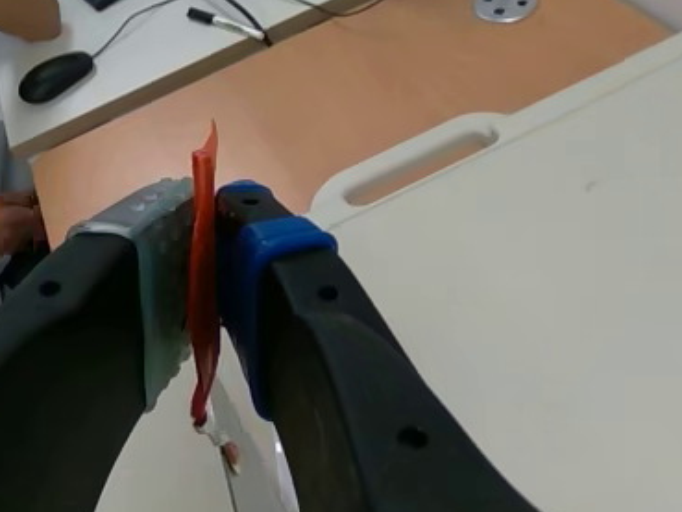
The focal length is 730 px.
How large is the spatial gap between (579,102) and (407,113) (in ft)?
1.143

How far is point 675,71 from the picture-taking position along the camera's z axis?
1.481ft

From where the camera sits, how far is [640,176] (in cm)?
41.3

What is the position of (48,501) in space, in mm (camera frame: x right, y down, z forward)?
(-33, 28, 83)

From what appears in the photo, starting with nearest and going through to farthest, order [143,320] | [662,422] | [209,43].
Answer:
[143,320]
[662,422]
[209,43]

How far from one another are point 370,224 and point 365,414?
0.355m

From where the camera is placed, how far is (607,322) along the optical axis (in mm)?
367

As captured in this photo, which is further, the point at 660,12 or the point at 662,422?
the point at 660,12

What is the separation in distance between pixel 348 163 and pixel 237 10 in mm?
328

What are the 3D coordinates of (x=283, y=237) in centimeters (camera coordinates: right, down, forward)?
(-0.8, -0.3, 10.3)

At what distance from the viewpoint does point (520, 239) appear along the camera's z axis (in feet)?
1.321

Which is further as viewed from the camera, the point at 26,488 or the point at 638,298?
the point at 638,298

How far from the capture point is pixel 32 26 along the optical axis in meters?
0.958

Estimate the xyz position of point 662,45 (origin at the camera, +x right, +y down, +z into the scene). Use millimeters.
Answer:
(204, -134, 465)

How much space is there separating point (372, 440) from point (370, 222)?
0.360 m

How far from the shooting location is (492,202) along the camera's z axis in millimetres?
420

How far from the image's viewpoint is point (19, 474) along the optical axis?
0.076m

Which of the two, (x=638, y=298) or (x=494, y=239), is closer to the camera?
(x=638, y=298)

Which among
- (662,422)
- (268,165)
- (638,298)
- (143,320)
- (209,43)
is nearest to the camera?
(143,320)

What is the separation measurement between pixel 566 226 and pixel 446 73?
1.484 ft

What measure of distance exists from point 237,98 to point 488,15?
31.6cm

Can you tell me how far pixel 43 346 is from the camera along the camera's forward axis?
0.257 ft

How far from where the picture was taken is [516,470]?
1.095ft
